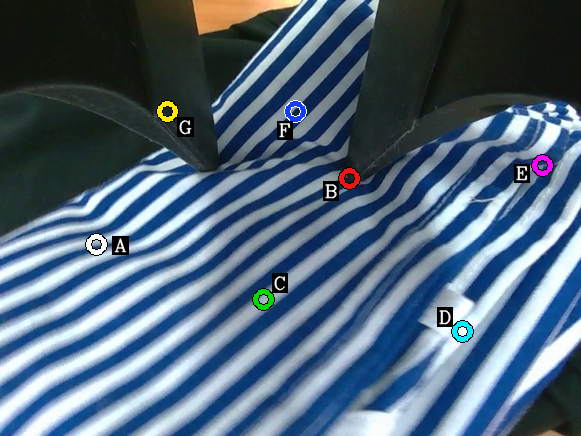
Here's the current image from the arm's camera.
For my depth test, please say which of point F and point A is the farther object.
Point F.
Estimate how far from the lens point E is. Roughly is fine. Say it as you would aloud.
One hundred forty-four millimetres.
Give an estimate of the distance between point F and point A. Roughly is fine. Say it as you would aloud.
Ninety-eight millimetres.
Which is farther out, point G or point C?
Point C.
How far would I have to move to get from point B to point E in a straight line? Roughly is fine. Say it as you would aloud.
Seventy-nine millimetres.
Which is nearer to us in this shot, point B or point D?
Point D.
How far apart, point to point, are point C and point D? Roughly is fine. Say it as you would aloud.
Sixty-five millimetres.
